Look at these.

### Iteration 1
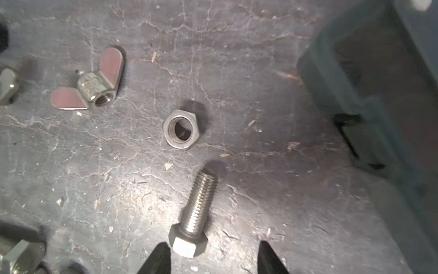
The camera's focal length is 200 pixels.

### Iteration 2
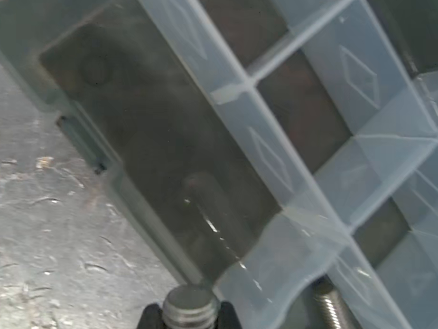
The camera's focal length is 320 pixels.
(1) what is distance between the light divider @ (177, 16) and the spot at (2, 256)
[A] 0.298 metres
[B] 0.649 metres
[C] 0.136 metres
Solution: C
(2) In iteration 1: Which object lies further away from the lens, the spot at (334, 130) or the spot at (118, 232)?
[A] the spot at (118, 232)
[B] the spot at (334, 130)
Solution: A
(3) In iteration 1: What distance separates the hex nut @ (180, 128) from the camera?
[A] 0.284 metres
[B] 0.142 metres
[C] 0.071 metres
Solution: B
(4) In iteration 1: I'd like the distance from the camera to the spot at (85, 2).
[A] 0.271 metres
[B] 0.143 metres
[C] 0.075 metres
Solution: B
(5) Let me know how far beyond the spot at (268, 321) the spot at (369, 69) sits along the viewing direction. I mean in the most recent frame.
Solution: 0.025 metres.
